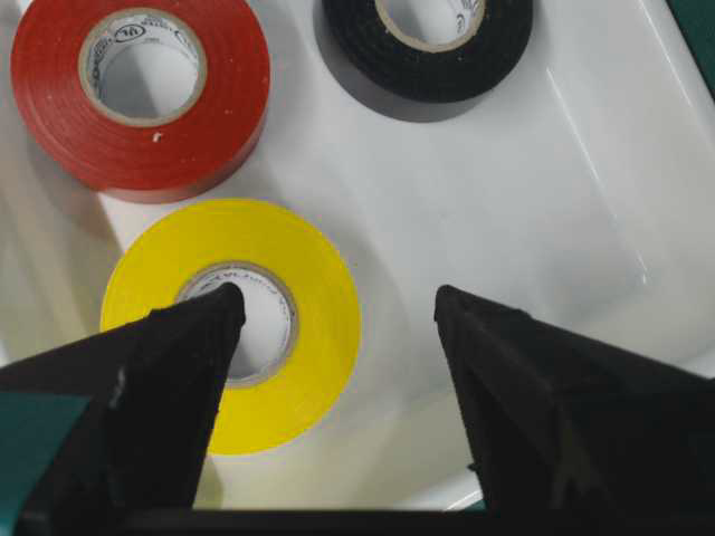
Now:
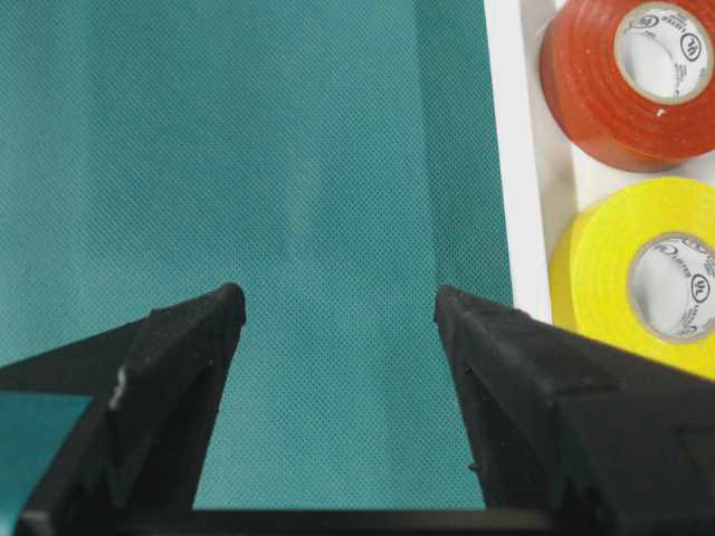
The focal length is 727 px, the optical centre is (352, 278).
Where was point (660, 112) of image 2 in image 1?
[157, 136]
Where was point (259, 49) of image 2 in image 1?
out of view
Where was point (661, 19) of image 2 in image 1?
[143, 24]
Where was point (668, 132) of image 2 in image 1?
[173, 156]
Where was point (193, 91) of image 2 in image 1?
out of view
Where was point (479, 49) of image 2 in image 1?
out of view
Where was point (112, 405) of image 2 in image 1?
on the gripper
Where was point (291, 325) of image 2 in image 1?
out of view
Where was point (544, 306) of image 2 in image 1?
hidden
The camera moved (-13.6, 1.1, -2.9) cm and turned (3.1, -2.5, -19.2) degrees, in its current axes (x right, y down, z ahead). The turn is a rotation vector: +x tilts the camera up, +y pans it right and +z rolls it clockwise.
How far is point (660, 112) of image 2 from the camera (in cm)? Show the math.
In image 1: (157, 136)
Lens distortion: small
Corrected for the turn = (157, 136) rotated by (-3.1, 2.5, 19.2) degrees = (242, 127)
Disparity in x = 242 - 660 = -418 px
Pixels from centre = 242 - 352 = -110 px
Depth = (focal length × move right - pixels from centre × move ahead) / disparity = (727 × (-13.6) - (-110) × (-2.9)) / (-418) = (-9887.2 - 319) / (-418) = -10206.2 / (-418) = 24.4 cm
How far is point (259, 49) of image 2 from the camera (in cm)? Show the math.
In image 1: out of view, so can't triangulate
Depth ≈ 24.8 cm
